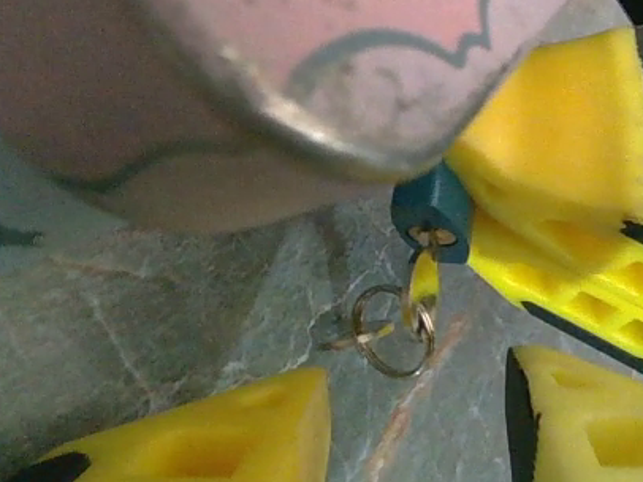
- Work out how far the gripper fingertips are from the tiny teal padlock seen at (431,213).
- It measures 1.0in.
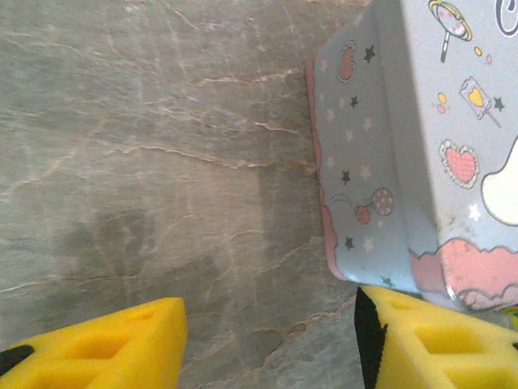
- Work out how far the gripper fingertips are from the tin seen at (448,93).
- It measures 3.8in.
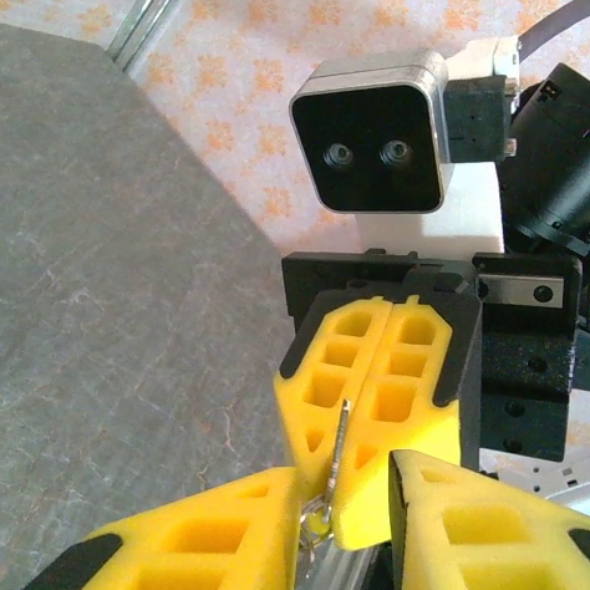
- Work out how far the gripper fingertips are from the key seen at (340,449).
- It measures 0.6in.
